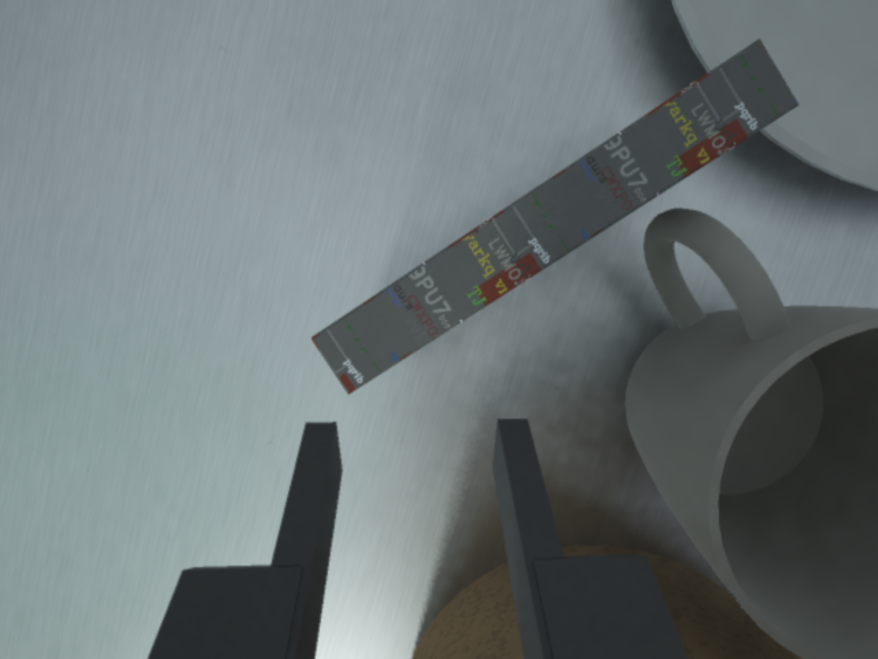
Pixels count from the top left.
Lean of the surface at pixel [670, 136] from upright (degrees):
90°
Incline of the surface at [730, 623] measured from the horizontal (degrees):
82°
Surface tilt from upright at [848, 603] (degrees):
2°
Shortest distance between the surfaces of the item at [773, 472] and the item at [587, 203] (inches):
0.3 inches
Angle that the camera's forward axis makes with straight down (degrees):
7°
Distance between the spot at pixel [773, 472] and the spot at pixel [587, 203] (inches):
6.1 inches
